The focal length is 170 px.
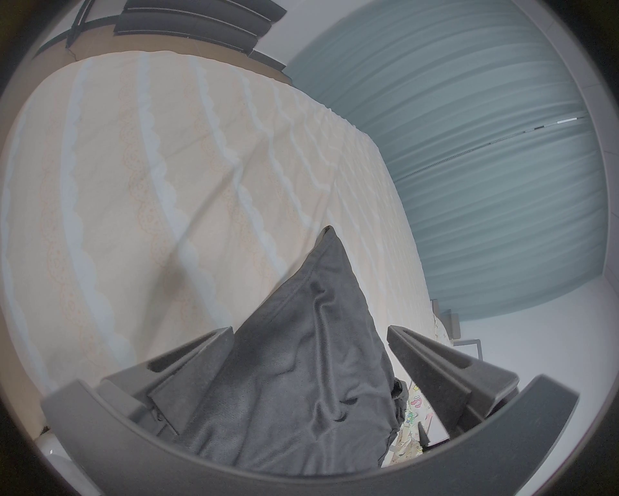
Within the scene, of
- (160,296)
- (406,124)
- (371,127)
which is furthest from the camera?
(371,127)

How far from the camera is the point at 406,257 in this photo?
27.89 inches

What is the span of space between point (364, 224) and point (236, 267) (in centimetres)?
31.8

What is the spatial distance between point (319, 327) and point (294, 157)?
0.816 ft

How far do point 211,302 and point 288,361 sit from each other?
9.7cm

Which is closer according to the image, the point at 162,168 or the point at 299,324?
the point at 162,168

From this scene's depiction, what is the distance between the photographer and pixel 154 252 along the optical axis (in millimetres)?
90

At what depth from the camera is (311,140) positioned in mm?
303

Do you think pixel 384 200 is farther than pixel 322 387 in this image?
Yes

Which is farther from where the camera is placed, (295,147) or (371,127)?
(371,127)

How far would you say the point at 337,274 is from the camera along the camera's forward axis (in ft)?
0.750

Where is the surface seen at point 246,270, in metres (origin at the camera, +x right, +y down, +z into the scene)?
(-0.056, 0.020, 0.144)

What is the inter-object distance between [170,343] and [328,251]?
19.5 centimetres

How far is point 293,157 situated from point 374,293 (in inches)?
11.75

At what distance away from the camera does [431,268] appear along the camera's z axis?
4.623ft

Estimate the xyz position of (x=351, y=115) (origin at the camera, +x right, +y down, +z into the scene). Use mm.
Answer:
(384, -1186, 1235)

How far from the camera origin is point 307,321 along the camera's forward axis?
176mm

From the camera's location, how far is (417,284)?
82.4cm

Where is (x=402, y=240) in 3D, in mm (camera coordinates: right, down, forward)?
(441, -35, 720)

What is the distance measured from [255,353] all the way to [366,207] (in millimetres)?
411

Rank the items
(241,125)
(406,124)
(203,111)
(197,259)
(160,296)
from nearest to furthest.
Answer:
(160,296) → (197,259) → (203,111) → (241,125) → (406,124)

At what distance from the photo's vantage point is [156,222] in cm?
9.4

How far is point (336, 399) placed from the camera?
6.56 inches
